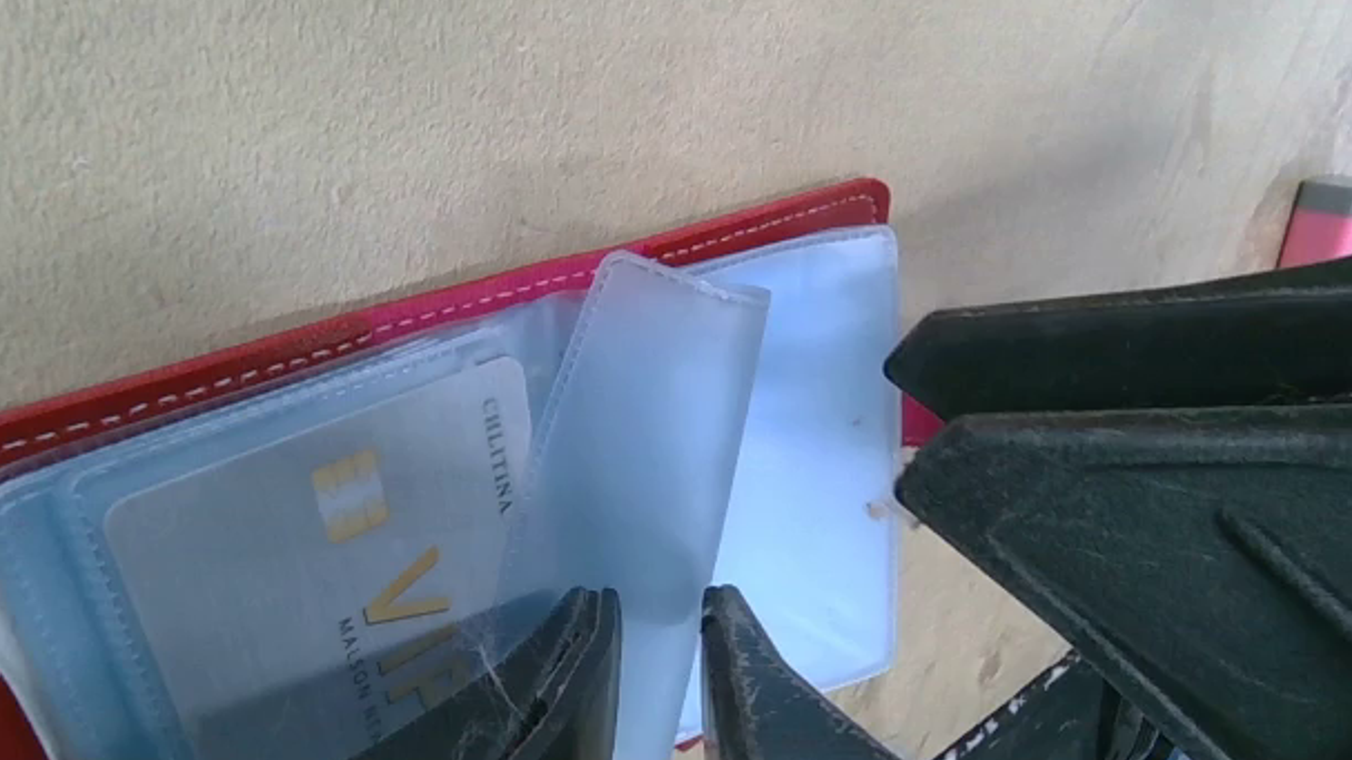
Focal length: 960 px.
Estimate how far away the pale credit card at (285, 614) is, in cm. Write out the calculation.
Actual size ≈ 4.6 cm
Edge pixels: (157, 663), (503, 532)
Size in pixels = sqrt((503 - 157)^2 + (663 - 532)^2) = 370 px
Distance = focal length * actual size / size in pixels = 960 * 4.6 / 370 = 11.9 cm
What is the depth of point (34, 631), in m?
0.101
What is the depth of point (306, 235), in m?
0.115
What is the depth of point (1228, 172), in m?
0.311
